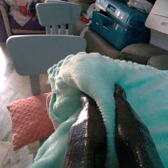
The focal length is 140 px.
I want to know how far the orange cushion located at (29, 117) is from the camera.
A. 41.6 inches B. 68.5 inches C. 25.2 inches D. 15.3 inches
C. 25.2 inches
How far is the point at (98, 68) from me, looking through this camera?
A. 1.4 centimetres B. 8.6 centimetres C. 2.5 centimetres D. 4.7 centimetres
B. 8.6 centimetres
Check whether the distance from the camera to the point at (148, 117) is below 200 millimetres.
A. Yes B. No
A. Yes
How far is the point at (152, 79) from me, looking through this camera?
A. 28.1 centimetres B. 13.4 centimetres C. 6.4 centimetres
B. 13.4 centimetres
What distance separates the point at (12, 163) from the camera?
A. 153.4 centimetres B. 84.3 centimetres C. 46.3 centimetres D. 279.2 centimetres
B. 84.3 centimetres
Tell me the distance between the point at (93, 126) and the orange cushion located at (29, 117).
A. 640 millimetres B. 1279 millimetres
A. 640 millimetres
